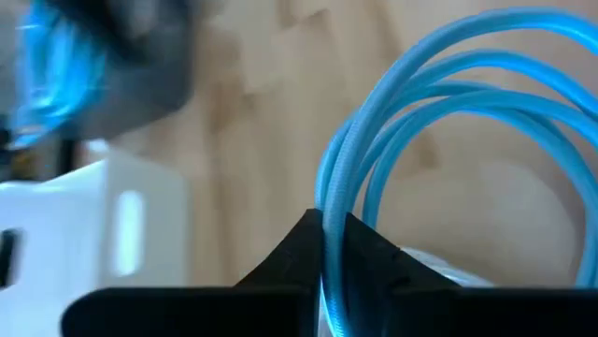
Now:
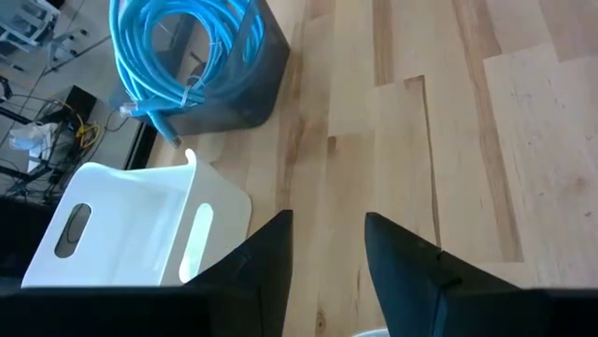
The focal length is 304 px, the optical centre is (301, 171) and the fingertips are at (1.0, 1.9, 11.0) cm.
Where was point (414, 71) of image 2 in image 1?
[316, 7]
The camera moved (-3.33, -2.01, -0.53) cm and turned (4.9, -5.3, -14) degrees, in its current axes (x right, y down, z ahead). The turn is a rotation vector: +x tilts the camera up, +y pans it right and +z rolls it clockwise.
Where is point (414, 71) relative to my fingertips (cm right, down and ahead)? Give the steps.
Match in image 1: (316, 7)
Lens distortion: small
With the camera's turn undone = (316, 7) rotated by (-4.9, 5.3, 14) degrees = (378, 48)
Shift in x = 378 - 414 = -36 px
Pixels from centre = 378 - 301 = 77 px
Depth = (focal length * move right - pixels from centre * move ahead) / shift = (304 * (-3.33) - 77 * (-0.53)) / (-36) = (-1012.32 - (-40.81)) / (-36) = -971.51 / (-36) = 27.0 cm
Right of the camera = (x - centre x) * depth / focal length = (414 - 301) * 27.0 / 304 = 10.0 cm
Down from the camera = (y - centre y) * depth / focal length = (71 - 171) * 27.0 / 304 = -8.9 cm
Offset = (right, down, depth) - fingertips = (10.0, -8.9, 27.0) - (1.0, 1.9, 11.0) = (9.0, -10.8, 16.0) cm
If I closed now, would that point be between the fingertips? no
